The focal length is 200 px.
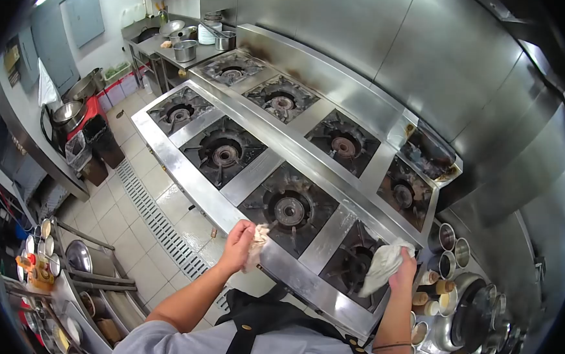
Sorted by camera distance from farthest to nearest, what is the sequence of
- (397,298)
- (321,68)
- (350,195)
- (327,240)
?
(321,68), (350,195), (327,240), (397,298)

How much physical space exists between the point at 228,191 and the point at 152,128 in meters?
0.58

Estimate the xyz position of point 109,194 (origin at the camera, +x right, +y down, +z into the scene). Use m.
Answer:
(-1.749, 0.171, 1.443)

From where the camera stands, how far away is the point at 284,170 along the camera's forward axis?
2.799 ft

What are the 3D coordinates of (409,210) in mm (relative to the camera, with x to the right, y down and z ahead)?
(587, 152, 779)

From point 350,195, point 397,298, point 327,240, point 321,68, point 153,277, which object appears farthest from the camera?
point 153,277

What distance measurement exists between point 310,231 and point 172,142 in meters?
0.75

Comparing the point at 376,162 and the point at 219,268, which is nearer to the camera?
the point at 219,268

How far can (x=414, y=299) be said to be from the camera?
1.845 feet

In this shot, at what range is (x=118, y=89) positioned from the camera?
6.127 ft

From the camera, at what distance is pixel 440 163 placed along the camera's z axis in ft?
2.60

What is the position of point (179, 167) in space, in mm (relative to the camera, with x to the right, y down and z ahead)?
(-458, -42, 809)

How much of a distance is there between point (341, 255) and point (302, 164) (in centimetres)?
42.3

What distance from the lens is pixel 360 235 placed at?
76.0 centimetres

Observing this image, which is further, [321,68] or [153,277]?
[153,277]

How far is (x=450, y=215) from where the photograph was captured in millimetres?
839

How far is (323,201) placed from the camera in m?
0.79

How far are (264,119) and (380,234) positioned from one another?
0.75 meters

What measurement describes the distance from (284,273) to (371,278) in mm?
309

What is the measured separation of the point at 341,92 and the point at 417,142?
49.6 cm

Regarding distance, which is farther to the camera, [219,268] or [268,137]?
[268,137]

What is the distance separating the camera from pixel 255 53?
3.727 feet

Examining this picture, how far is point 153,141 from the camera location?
2.752ft
